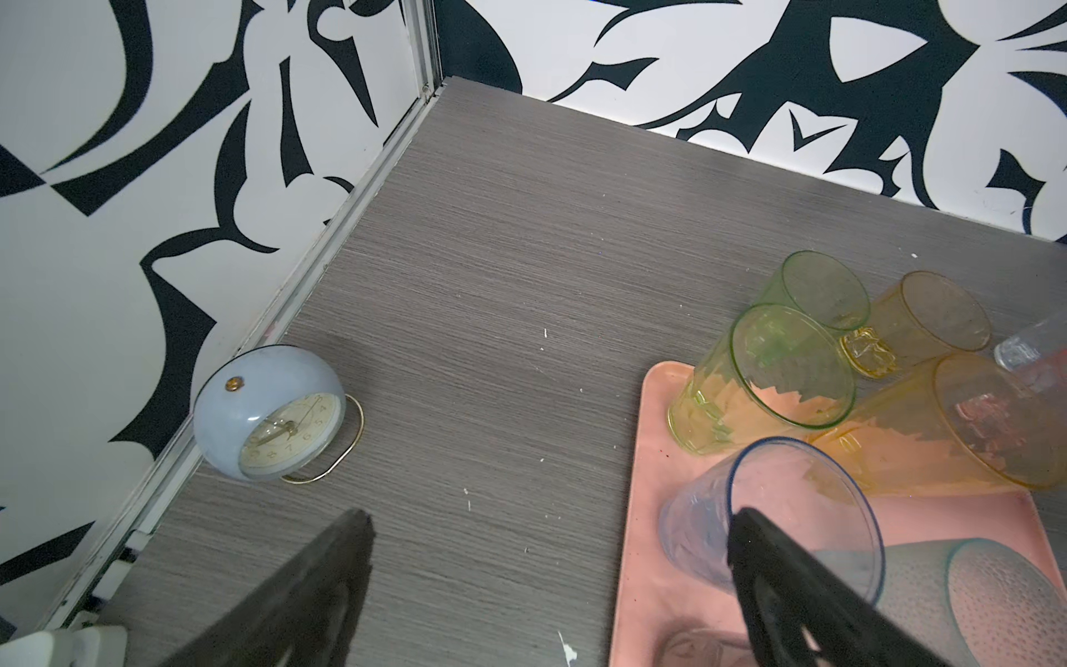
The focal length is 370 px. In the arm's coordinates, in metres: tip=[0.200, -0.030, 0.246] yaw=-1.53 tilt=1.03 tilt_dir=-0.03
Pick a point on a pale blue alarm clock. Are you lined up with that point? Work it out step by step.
Pale blue alarm clock: pixel (271, 413)
Where the gripper would land, going straight down: (507, 560)
Gap right in the picture ≈ -0.162 m
Gap up in the picture ≈ 0.077 m
Picture right, in the arm's axes = (cos(yaw), sin(yaw)) = (cos(-1.53), sin(-1.53)) = (0.041, -0.999)
Picture up, in the arm's axes = (-sin(yaw), cos(yaw)) = (0.999, 0.041)
Move = gap right × picture right + gap up × picture up = -0.162 × (0.041, -0.999) + 0.077 × (0.999, 0.041) = (0.070, 0.165) m
Target = tip + move = (0.200, -0.030) + (0.070, 0.165) = (0.270, 0.135) m
Distance to move = √(0.070² + 0.165²) = 0.179 m
Lined up (within 0.02 m)? 0.179 ≥ 0.02, so no
